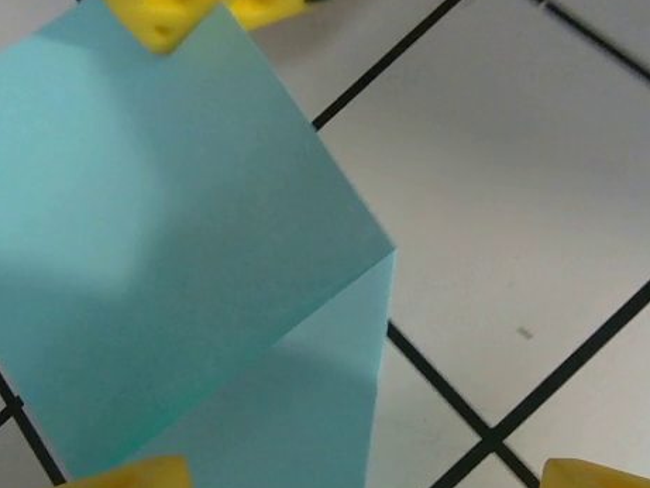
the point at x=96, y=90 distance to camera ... 0.13 m
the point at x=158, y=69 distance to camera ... 0.12 m
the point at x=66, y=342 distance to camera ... 0.11 m
